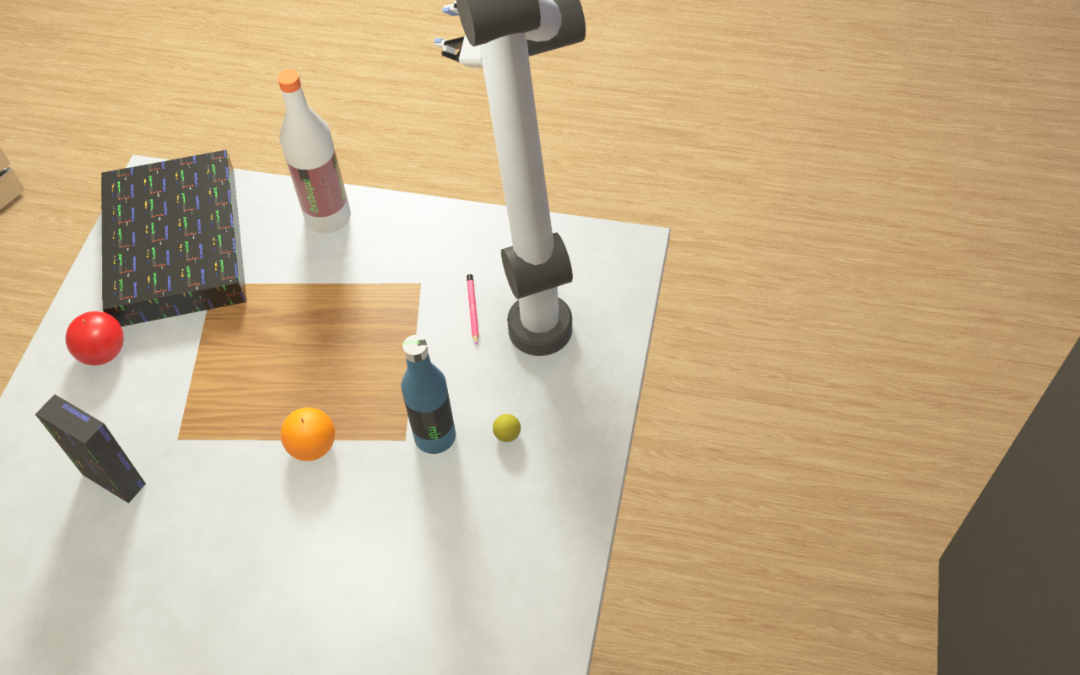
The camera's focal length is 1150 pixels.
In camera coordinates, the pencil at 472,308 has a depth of 5.7 feet.
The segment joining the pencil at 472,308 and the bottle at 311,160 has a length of 1.1 feet.
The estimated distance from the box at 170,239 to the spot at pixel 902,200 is 5.5 feet.
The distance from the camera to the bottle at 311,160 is 5.6 feet.
